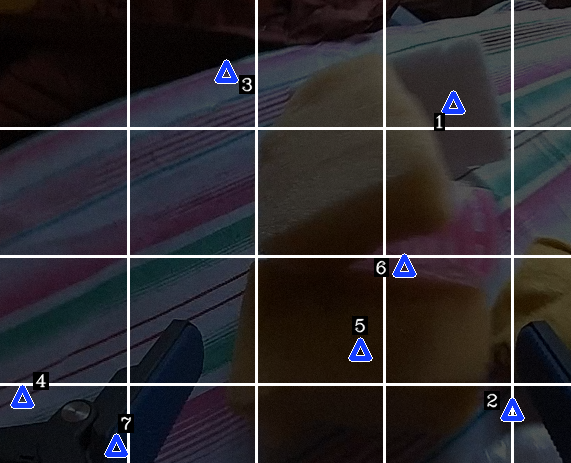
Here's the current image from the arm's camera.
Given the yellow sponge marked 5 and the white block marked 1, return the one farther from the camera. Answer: The white block.
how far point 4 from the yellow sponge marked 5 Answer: 15 cm.
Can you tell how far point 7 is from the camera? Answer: 7 cm.
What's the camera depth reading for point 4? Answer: 15 cm.
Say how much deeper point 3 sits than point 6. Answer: 13 cm.
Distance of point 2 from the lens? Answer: 15 cm.
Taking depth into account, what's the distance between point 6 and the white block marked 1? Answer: 8 cm.
